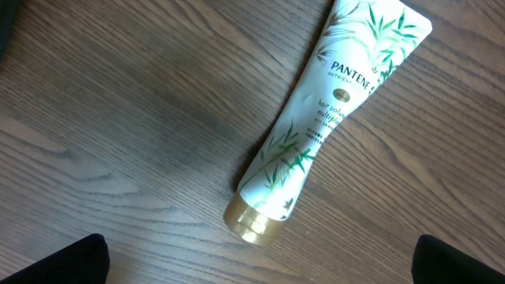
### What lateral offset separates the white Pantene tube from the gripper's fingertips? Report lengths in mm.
Something like 50 millimetres to the right.

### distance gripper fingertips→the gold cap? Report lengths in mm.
129 millimetres.

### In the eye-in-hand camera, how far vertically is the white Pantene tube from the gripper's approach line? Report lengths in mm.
A correction of 1 millimetre up.

